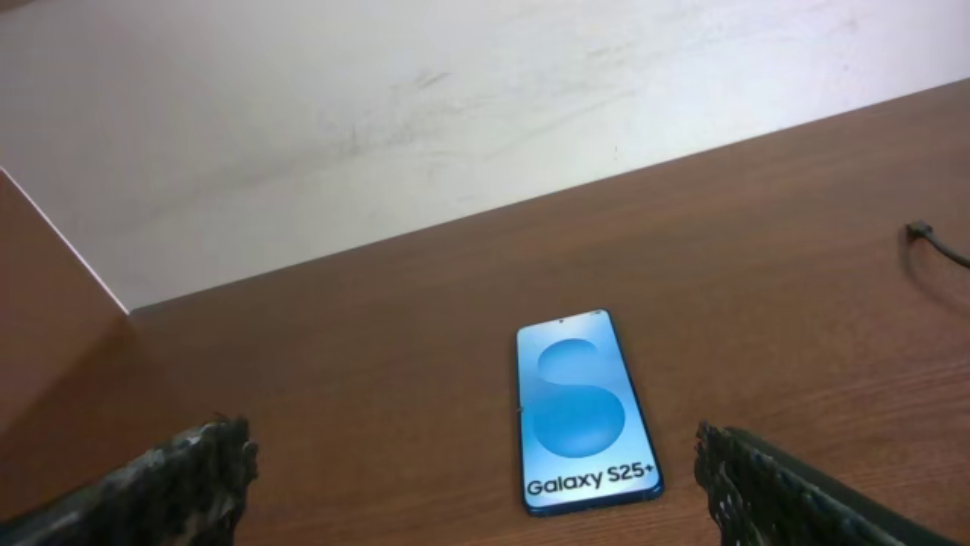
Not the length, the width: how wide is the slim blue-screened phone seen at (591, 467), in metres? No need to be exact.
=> 0.07 metres
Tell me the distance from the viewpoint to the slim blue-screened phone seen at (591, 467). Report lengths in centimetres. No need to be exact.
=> 27 centimetres
